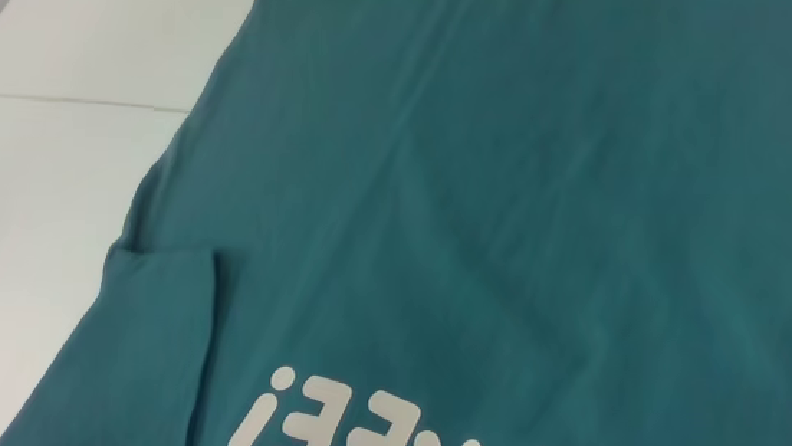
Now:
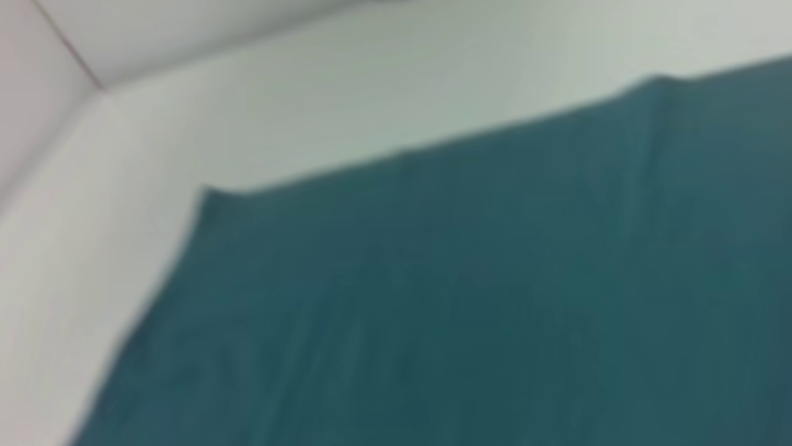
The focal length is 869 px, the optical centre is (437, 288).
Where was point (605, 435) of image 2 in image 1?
[729, 108]
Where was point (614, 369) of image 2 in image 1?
[752, 48]
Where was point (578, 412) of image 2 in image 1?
[708, 85]
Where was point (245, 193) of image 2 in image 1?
out of view
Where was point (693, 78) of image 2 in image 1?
out of view
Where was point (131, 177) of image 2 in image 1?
out of view
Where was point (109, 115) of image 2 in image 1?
out of view
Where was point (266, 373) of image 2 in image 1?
[422, 14]
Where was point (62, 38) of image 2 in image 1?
out of view
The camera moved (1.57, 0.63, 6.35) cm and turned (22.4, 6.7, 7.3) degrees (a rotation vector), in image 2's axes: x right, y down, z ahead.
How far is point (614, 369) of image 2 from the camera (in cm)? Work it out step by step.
In image 1: (752, 48)
Lens distortion: small
With the camera's turn undone = (752, 48) rotated by (-22.4, -6.7, -7.3) degrees = (622, 366)
Disparity in x = 622 - 614 = 8 px, too small to triangulate
Depth by eye: about 40.4 cm
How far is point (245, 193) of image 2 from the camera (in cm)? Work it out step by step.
In image 1: out of view, so can't triangulate
Depth by eye: about 69.9 cm
